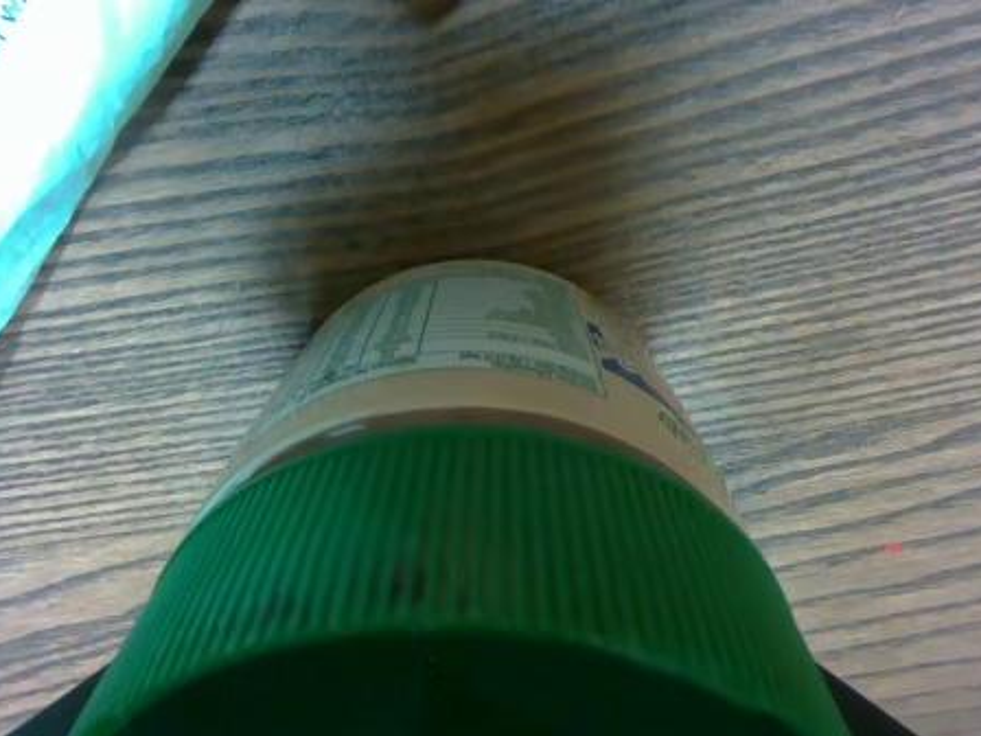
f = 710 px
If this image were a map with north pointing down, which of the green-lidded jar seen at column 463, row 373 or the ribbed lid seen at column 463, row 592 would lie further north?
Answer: the ribbed lid
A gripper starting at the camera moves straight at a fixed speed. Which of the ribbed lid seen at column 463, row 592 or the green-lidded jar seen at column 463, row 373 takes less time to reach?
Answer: the ribbed lid
